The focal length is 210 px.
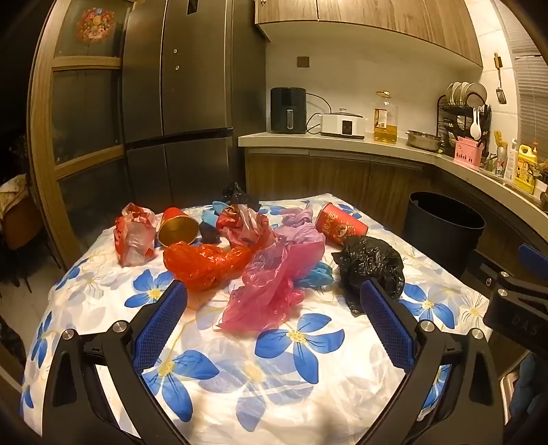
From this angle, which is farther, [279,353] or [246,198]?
[246,198]

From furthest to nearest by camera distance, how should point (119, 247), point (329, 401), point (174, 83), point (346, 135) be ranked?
point (346, 135) > point (174, 83) > point (119, 247) > point (329, 401)

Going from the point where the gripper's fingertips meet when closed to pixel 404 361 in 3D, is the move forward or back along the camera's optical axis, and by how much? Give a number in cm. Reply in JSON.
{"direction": "back", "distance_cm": 7.4}

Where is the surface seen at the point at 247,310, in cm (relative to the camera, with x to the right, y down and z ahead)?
(-2.5, 8.6, 19.8)

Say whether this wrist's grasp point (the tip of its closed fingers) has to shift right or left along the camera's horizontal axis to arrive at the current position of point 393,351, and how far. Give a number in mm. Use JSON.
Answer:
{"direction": "right", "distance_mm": 51}

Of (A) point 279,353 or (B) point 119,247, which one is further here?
(B) point 119,247

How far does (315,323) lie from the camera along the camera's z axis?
23.2 centimetres

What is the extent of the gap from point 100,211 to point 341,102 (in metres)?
1.713

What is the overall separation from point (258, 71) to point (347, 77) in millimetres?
617

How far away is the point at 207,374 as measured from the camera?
159 mm

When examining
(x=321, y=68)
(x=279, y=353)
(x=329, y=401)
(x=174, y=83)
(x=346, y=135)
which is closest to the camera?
(x=329, y=401)

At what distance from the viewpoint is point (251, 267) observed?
9.04 inches

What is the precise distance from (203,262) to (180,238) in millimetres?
171

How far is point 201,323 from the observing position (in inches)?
8.56

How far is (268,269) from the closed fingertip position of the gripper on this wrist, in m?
0.086

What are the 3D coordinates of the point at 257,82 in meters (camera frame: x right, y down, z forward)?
(-0.095, -0.881, 1.102)

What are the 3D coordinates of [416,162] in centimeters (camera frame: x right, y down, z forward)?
(70.0, -30.0, 82.5)

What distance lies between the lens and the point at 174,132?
2.865 feet

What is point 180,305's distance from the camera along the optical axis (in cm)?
10.0

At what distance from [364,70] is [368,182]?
912mm

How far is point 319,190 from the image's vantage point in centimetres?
100.6

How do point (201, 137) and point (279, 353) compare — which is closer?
point (279, 353)

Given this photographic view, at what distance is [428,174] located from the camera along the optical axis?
2.716 feet

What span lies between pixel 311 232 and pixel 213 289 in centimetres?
17.8

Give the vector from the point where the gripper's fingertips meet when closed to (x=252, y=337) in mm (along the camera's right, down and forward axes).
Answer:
(-22, 90, 79)

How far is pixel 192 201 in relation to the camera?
1.028m

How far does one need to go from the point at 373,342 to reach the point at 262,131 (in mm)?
1371
